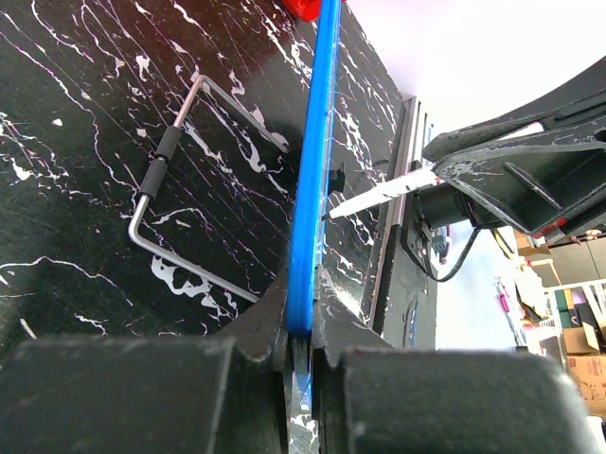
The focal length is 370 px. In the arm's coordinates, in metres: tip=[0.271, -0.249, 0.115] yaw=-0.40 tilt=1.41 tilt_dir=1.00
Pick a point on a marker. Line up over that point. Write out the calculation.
Marker: at (385, 191)
Going straight down, the gripper lands at: (161, 319)
Gap right in the picture: about 0.057 m
Gap up in the picture: about 0.064 m
Picture right, in the arm's axes = (cos(yaw), sin(yaw)) = (cos(-0.40), sin(-0.40)) = (0.921, -0.389)
Picture up, in the arm's axes = (-sin(yaw), cos(yaw)) = (0.389, 0.921)
Move = gap right * picture right + gap up * picture up = 0.057 * (0.921, -0.389) + 0.064 * (0.389, 0.921) = (0.077, 0.037) m
New position = tip + move = (0.271, -0.249) + (0.077, 0.037) = (0.348, -0.212) m
Distance to move = sqrt(0.077^2 + 0.037^2) = 0.085 m
Already lined up (within 0.02 m)? 0.085 >= 0.02, so no
